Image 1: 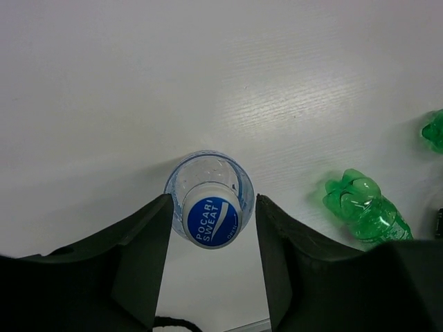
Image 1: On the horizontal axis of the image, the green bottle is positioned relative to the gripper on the right.
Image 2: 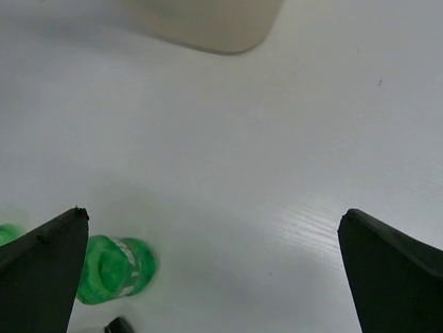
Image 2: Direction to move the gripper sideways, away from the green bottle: right.
